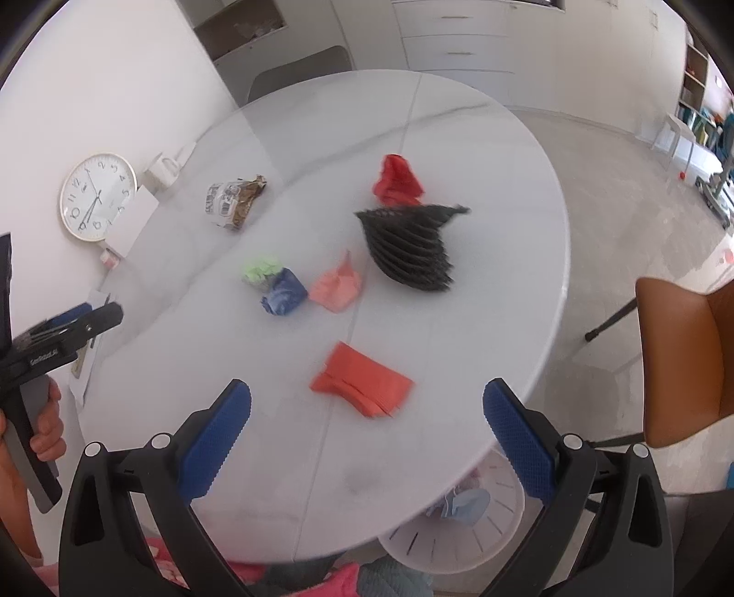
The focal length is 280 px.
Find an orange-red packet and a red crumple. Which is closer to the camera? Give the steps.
Orange-red packet: pixel (363, 379), depth: about 23.9 cm
Red crumple: pixel (397, 182), depth: about 31.5 cm
Compare the depths: 23.9 < 31.5
Closer to the camera: orange-red packet
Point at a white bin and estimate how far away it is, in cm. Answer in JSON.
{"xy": [459, 519], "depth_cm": 40.7}
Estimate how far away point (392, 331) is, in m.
0.272
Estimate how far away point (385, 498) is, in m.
0.202
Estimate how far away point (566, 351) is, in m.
0.859
